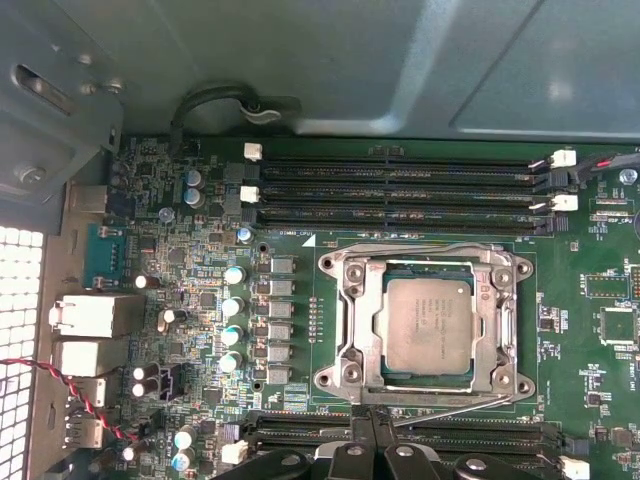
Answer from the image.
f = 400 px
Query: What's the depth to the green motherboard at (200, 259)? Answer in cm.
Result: 19.6 centimeters
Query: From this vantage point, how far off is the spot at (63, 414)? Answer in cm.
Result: 17.4 centimeters
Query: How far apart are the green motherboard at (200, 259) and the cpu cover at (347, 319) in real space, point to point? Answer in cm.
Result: 7.8 centimeters
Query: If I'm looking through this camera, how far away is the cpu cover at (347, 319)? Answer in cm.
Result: 18.7 centimeters
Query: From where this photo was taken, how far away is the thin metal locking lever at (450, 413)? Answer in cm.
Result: 18.3 centimeters
